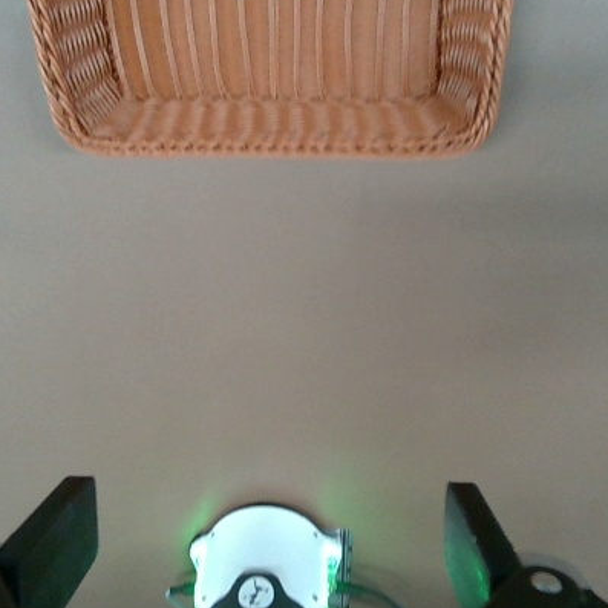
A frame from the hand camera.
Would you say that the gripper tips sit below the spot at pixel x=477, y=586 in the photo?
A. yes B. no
B
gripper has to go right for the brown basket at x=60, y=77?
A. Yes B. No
B
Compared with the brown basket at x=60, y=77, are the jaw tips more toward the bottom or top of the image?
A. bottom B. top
A
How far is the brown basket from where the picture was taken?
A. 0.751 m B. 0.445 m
B
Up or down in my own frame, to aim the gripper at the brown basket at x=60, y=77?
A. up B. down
A
